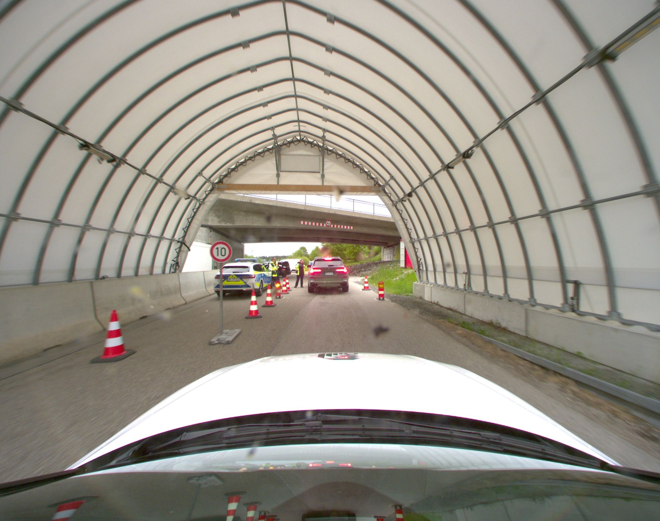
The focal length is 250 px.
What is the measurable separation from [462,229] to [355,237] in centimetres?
2532

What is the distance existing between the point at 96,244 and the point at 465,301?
1008 centimetres

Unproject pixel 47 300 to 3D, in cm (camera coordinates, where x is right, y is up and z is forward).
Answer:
(-538, -76, 462)

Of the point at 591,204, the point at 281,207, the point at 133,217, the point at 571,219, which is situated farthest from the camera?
the point at 281,207

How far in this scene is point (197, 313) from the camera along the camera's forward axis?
292 inches

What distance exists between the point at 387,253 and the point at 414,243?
31.1 metres

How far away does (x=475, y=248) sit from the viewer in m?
6.94

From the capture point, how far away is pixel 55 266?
5488 millimetres

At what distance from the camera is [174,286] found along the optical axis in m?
8.72

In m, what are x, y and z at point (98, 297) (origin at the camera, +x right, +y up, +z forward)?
(-5.41, -0.87, 5.67)

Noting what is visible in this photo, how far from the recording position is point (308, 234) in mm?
28769

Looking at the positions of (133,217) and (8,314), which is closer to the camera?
(8,314)

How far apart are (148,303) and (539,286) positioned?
10.1m

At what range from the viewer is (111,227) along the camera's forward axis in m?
6.55

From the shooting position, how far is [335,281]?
37.0ft

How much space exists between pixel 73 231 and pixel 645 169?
33.5ft

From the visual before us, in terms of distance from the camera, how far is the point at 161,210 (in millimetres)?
8277

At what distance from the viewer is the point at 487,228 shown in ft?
20.4

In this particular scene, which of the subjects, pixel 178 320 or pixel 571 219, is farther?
pixel 178 320

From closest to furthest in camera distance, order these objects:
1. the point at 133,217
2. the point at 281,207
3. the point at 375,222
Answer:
the point at 133,217 < the point at 281,207 < the point at 375,222

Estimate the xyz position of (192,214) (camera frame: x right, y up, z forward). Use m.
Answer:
(-5.86, 1.81, 10.18)

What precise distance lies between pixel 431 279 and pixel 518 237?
5.29m

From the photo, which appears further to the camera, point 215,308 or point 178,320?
point 215,308
